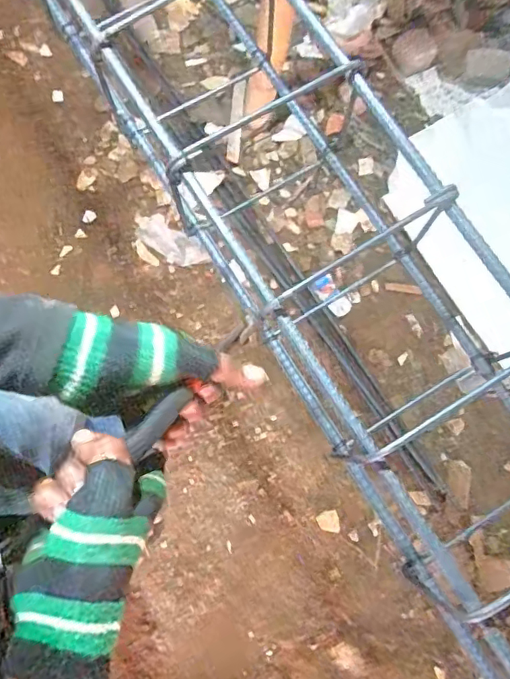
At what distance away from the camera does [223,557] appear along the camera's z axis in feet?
4.028

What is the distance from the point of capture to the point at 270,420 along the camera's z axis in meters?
1.295

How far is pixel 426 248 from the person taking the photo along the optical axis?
1.369 metres

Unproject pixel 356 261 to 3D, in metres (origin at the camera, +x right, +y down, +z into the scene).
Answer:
(0.275, -0.213, 1.428)

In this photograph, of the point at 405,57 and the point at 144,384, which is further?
the point at 405,57

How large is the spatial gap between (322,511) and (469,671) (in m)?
0.516

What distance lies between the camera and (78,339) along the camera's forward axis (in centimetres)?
35.9

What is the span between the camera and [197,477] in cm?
126.8

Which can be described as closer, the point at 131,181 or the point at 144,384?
the point at 144,384

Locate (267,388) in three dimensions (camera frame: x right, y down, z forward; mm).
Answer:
(31, 122, 1297)

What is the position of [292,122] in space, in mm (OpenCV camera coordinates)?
(108, -629, 1523)

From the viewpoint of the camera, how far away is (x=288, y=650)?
1.190 metres

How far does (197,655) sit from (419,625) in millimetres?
515

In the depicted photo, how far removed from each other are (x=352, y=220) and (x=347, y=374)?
424mm

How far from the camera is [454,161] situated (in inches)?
59.53

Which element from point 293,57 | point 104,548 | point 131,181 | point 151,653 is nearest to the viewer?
point 104,548

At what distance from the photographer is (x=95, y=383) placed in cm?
36.5

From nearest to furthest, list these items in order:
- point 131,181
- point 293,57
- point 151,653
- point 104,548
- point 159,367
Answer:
point 104,548 < point 159,367 < point 151,653 < point 131,181 < point 293,57

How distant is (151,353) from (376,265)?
1114mm

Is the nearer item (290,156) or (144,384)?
(144,384)

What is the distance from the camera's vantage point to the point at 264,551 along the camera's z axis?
1.234m

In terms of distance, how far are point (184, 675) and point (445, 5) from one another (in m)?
1.963

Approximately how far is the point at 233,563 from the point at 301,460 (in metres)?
0.286
